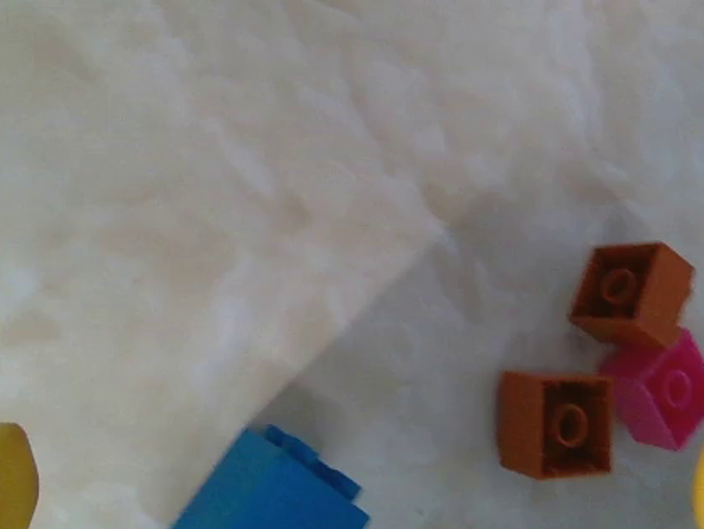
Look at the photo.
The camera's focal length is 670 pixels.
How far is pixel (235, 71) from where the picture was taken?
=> Around 19.5 cm.
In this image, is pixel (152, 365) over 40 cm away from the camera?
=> No.
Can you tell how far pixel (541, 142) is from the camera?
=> Around 24.4 cm.
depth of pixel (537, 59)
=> Around 24.5 cm.
